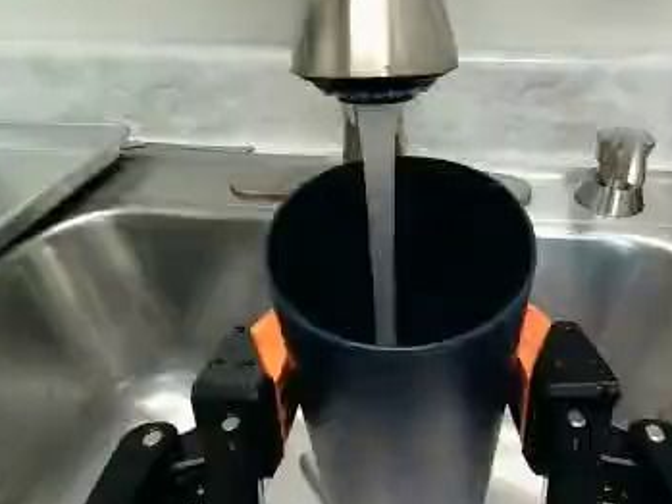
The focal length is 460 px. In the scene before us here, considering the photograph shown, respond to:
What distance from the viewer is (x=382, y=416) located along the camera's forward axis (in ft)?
0.356

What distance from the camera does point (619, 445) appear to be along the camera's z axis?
116mm

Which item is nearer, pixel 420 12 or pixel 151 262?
pixel 420 12

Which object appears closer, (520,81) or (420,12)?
(420,12)

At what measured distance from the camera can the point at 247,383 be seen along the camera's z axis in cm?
12.9

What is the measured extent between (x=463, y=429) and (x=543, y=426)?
0.028 meters

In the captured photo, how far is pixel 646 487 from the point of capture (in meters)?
0.106

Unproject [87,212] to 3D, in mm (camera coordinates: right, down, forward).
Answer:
(-205, -35, 415)

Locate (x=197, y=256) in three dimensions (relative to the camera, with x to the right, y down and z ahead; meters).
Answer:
(-0.118, 0.002, 0.422)

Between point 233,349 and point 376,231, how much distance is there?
5.2cm

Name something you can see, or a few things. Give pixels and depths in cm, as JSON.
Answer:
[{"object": "small metal pump", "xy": [615, 170], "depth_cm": 32.2}, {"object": "sink", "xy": [16, 408], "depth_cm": 39.3}, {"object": "faucet", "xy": [378, 12], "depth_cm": 12.8}, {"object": "dark cup", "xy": [411, 418], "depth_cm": 10.8}]

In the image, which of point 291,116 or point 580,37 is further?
point 291,116

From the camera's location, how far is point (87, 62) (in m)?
0.484

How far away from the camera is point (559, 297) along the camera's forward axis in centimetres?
35.4

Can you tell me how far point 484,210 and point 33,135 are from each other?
1.730 feet

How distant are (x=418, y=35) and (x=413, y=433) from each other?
0.107m

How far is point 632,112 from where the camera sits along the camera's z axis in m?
0.378

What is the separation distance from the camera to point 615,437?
121 mm
